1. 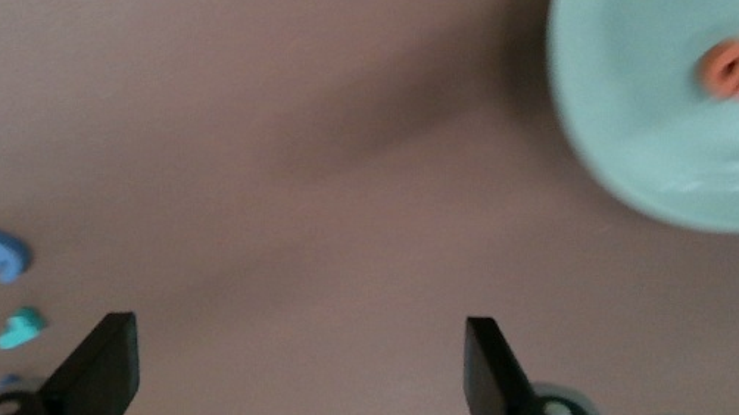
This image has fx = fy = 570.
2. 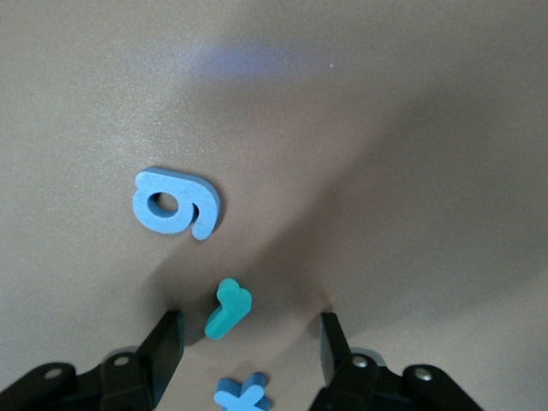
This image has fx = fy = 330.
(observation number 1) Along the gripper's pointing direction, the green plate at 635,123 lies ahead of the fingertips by 10 centimetres.
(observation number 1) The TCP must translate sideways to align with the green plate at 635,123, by 14 centimetres right.
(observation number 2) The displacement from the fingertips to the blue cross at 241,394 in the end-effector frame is 1 centimetre left, 3 centimetres down and 1 centimetre back.
